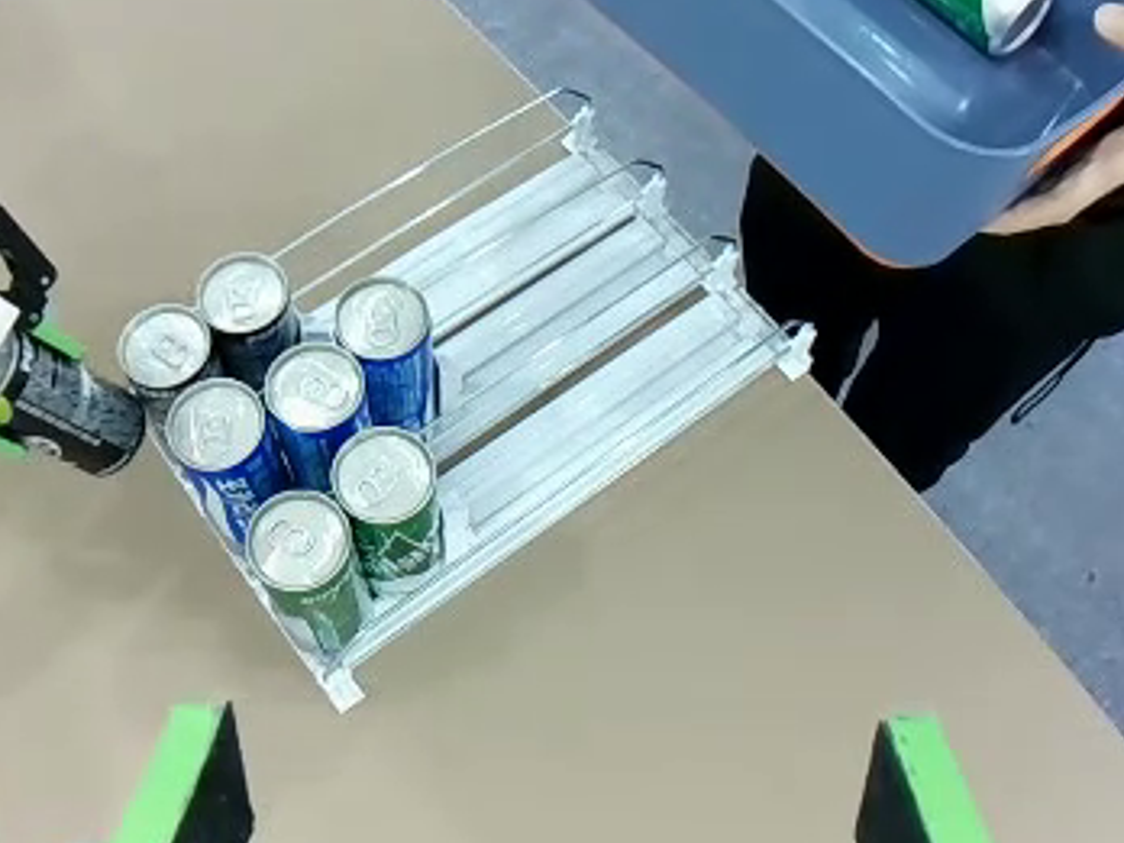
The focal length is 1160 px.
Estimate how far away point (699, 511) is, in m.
0.718
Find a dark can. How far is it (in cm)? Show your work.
Pixel: (247, 292)
Edge pixels: (215, 331), (291, 303)
Apparent span = √((291 - 215)² + (331 - 303)²) = 81 px
Real span ≈ 4.5 cm
Depth = focal length × real span / apparent span = 1160 × 4.5 / 81 = 64.4 cm
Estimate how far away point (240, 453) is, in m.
0.570
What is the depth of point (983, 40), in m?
0.526
